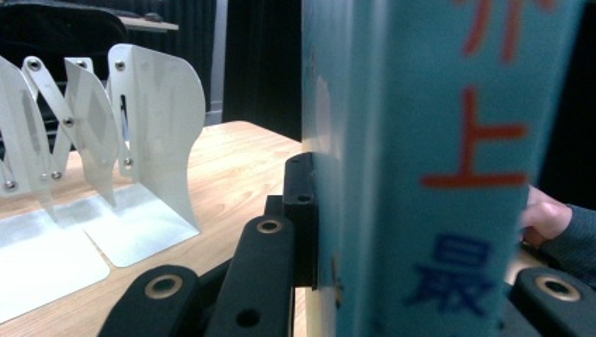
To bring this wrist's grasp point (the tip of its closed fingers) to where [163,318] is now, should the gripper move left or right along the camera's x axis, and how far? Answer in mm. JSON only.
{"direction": "left", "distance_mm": 34}

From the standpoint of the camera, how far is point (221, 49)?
2451 mm

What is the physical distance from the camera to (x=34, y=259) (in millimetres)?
263

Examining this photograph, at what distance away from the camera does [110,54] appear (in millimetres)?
321

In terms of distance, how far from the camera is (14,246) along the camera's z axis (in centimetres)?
27.3

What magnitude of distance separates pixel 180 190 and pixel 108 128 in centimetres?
9.8

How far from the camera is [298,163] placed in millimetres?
118

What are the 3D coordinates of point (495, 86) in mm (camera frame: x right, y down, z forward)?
(24, -10, 37)

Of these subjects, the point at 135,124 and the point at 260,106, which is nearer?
the point at 135,124

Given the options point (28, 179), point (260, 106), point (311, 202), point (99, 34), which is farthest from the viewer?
point (260, 106)

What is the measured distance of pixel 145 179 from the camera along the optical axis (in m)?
0.386

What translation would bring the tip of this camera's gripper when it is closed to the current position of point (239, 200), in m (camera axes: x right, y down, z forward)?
(-0.086, 0.033, 0.286)

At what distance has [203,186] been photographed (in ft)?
1.372

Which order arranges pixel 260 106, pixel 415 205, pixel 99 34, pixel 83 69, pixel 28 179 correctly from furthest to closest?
pixel 260 106 > pixel 99 34 > pixel 28 179 > pixel 83 69 > pixel 415 205

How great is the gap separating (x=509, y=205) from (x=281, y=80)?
1376mm

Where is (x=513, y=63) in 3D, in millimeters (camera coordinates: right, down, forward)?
(26, -12, 36)

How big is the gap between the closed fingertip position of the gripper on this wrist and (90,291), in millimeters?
239

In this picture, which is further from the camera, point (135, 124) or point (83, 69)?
point (135, 124)

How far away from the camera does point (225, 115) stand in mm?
1541

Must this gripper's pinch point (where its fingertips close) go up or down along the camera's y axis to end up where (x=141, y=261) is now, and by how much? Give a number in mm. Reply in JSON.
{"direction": "down", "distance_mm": 79}

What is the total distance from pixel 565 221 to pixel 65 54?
1407 millimetres

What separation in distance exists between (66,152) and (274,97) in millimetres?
1111

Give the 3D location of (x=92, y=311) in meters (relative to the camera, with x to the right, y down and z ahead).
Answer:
(-0.156, 0.108, 0.229)

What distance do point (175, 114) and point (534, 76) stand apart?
31.7 centimetres

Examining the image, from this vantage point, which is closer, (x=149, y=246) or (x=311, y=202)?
(x=311, y=202)

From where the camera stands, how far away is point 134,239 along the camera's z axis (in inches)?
11.98

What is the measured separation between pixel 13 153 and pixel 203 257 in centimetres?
20.6
